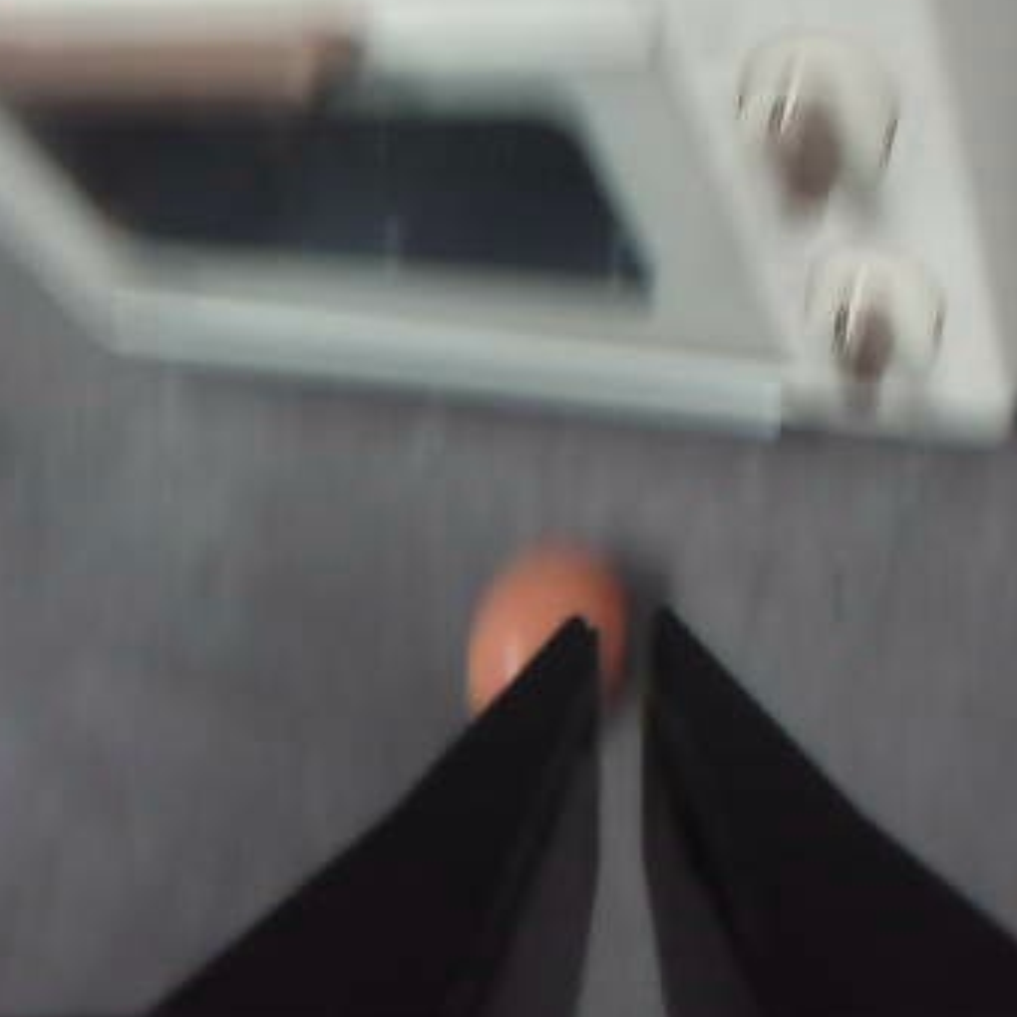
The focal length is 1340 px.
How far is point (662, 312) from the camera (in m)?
0.41
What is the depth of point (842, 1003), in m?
0.07
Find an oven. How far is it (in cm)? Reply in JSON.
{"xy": [527, 67], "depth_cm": 33.5}
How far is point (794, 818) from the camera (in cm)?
8.4
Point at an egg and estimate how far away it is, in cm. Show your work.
Position in the image: (527, 614)
Edges: (471, 631), (630, 619)
Apparent size = √((630 − 471)² + (631 − 619)²) = 159 px
Physical size ≈ 4.6 cm
Depth = focal length × physical size / apparent size = 1340 × 4.6 / 159 = 38.8 cm
